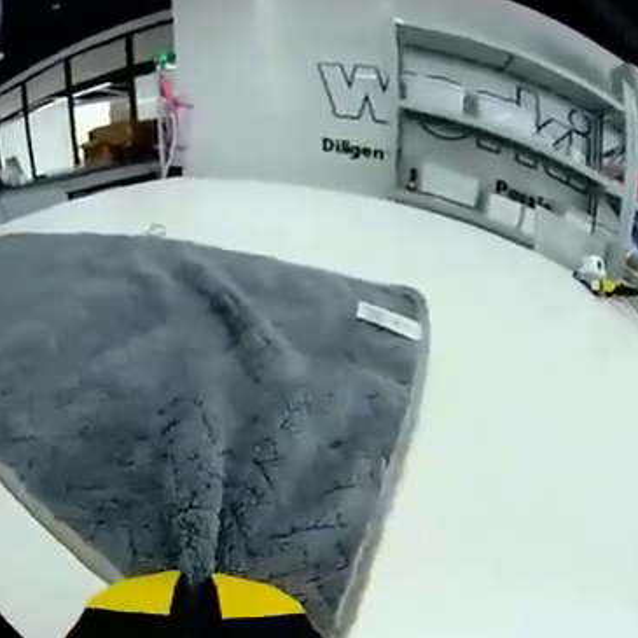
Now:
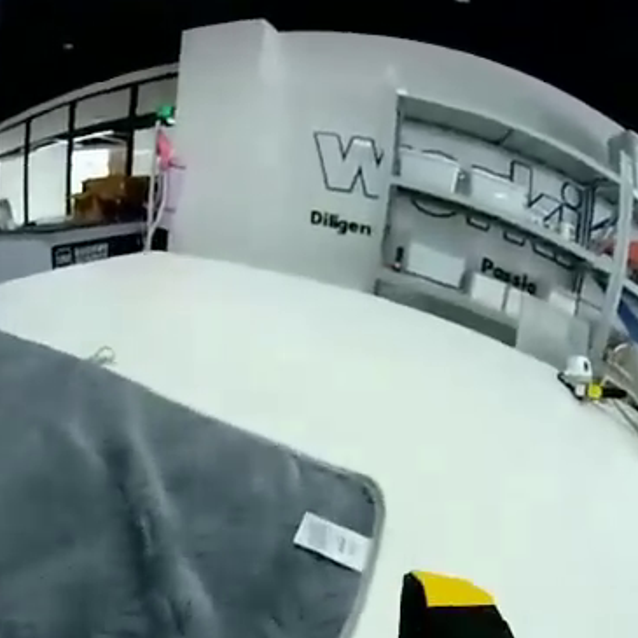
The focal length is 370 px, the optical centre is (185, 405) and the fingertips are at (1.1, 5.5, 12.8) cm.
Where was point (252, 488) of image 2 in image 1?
[310, 290]
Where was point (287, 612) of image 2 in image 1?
[361, 356]
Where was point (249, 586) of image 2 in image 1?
[324, 343]
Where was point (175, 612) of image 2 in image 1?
[268, 344]
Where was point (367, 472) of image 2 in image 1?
[405, 284]
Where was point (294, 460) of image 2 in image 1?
[341, 278]
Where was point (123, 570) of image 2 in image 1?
[213, 332]
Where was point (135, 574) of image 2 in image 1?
[224, 333]
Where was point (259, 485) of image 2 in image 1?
[316, 288]
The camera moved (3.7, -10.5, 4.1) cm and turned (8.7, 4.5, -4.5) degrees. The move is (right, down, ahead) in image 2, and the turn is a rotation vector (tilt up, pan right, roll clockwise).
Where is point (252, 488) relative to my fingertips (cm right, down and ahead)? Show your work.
Same point in image 1: (310, 290)
Lens distortion: too large to triangulate
Depth ≈ 26.6 cm
Right of the camera ≈ 5.0 cm
Down from the camera ≈ 6.2 cm
Offset = (right, down, depth) - fingertips = (5.0, 6.2, 26.6) - (1.1, 5.5, 12.8) = (3.9, 0.7, 13.8) cm
Would closing now pinch that exact spot? no
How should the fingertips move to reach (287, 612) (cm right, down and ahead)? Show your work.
Same point in image 1: (361, 356)
Lens distortion: too large to triangulate
Depth ≈ 17.6 cm
Right of the camera ≈ 5.7 cm
Down from the camera ≈ 11.5 cm
Offset = (right, down, depth) - fingertips = (5.7, 11.5, 17.6) - (1.1, 5.5, 12.8) = (4.6, 6.0, 4.8) cm
Would closing now pinch that exact spot? no
